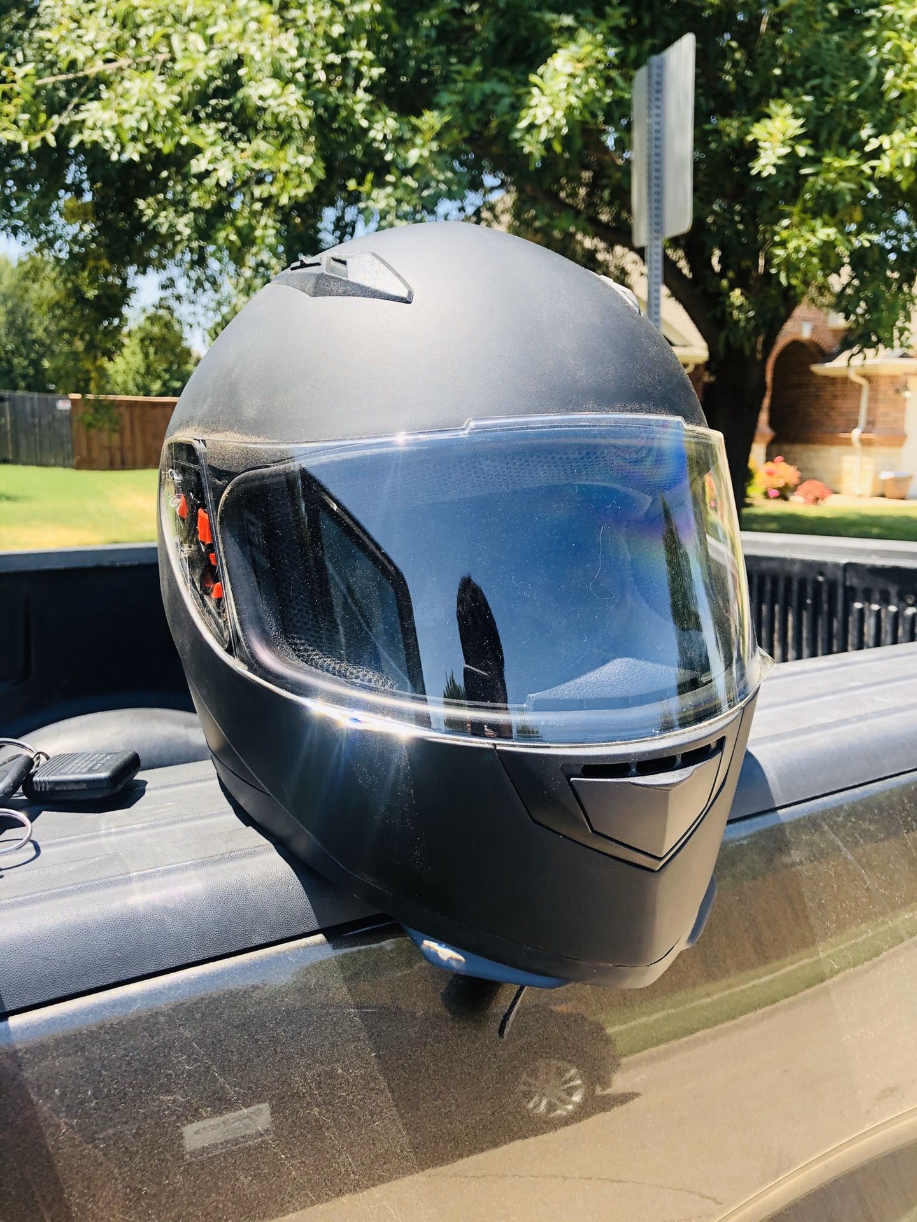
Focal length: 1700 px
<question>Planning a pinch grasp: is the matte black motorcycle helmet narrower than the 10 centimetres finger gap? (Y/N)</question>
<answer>N.</answer>
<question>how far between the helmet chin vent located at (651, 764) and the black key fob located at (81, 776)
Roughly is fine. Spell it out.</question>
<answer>Twenty-four centimetres.</answer>
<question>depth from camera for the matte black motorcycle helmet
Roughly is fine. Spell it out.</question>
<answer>Sixty-six centimetres.</answer>
